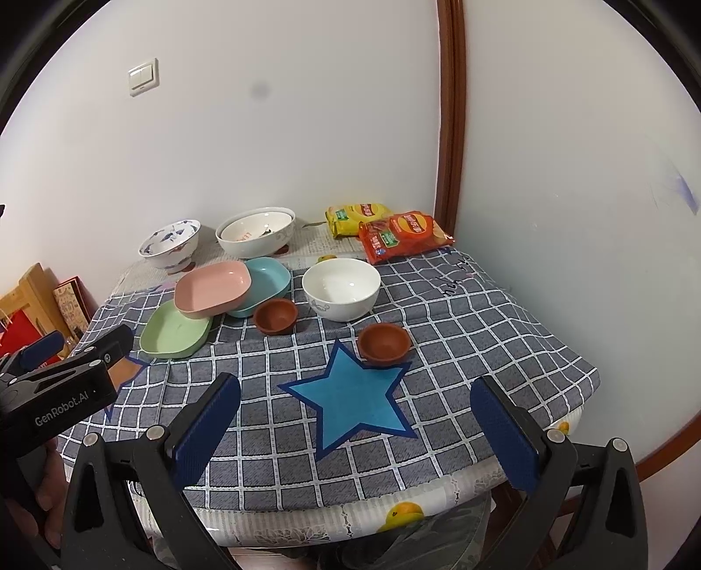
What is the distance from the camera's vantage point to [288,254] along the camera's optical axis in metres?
0.599

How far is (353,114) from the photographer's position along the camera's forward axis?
22.93 inches

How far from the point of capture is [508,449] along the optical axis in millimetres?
72

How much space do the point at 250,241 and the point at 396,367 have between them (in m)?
0.383

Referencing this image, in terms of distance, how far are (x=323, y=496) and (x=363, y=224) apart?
0.511 meters

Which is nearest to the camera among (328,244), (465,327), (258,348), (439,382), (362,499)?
(362,499)

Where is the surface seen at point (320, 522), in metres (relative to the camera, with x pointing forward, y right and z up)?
(0.206, -0.037, -0.230)

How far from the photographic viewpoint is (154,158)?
0.495 metres

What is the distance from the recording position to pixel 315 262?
55.8 centimetres

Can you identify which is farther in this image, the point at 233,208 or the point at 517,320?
the point at 233,208

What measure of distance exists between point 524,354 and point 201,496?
0.473 metres

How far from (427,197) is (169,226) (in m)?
0.769

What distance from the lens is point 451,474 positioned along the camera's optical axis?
0.237m

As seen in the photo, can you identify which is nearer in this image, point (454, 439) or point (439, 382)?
point (454, 439)

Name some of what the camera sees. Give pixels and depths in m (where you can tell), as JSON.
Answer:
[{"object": "white bowl", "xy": [341, 287], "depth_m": 0.462}, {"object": "blue plate", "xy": [268, 278], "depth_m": 0.516}, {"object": "green plate", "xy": [175, 333], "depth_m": 0.406}, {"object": "pink square plate", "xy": [213, 288], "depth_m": 0.449}, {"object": "blue-patterned bowl", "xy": [171, 243]}]

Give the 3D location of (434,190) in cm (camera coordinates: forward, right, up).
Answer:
(76.8, 24.2, 33.5)

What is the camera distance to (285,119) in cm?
55.2

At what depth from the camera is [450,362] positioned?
35.6 centimetres
